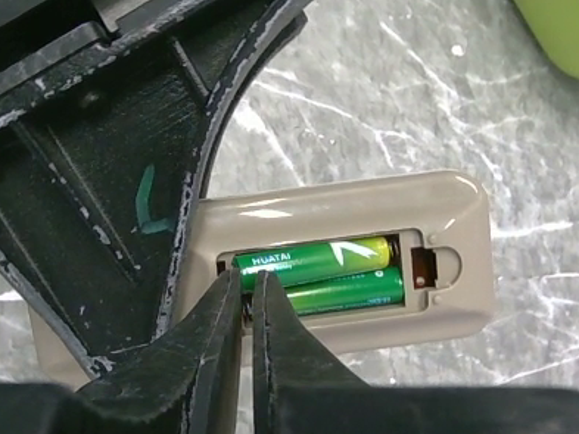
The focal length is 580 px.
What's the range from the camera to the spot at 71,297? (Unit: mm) approximately 143 mm
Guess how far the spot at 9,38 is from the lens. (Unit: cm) approximately 12.1 cm
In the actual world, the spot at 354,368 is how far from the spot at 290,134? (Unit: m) approximately 0.168 m
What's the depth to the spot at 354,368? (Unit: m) approximately 0.403 m
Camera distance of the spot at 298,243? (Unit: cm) approximately 15.7 cm
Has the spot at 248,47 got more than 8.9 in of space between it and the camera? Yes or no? no
